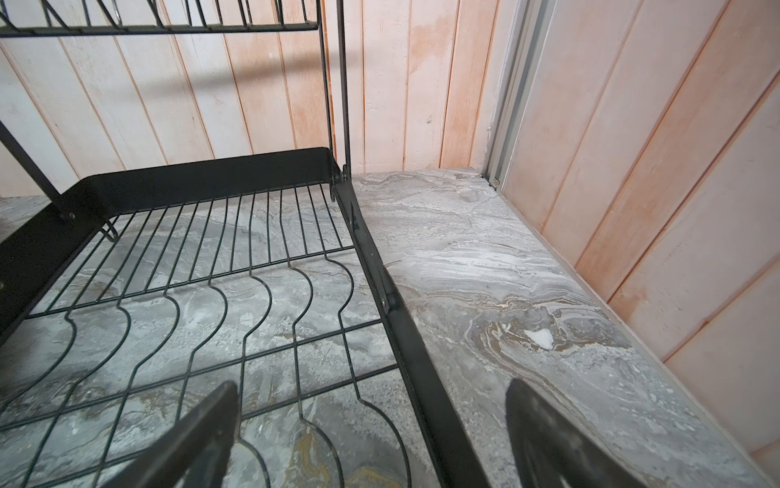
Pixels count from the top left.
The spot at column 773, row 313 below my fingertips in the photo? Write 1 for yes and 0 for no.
0.
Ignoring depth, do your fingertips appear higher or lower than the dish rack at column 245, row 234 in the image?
Lower.
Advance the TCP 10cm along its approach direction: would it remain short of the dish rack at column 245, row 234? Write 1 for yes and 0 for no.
1
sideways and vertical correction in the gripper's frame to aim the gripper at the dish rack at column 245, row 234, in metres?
0.150m to the left, 0.057m down.
